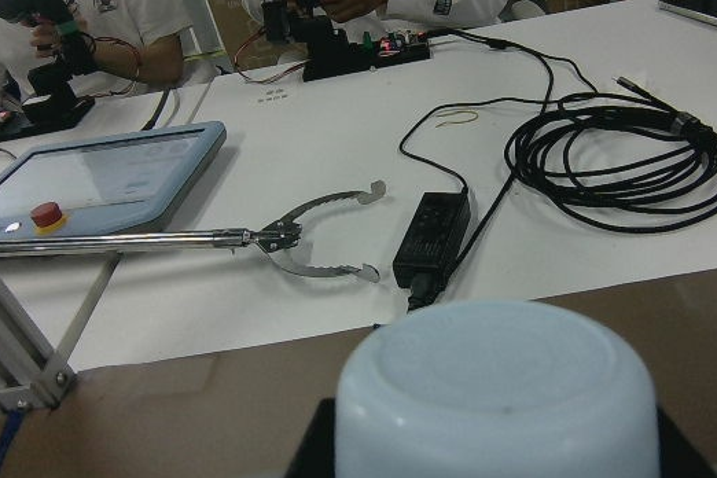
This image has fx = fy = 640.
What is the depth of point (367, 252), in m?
0.617
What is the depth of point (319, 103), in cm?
90.2
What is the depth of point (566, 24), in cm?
98.2
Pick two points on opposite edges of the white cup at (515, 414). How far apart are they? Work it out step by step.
Real span ≈ 6.3 cm
Edge pixels: (337, 414), (655, 414)
Apparent span = 655 − 337 = 318 px
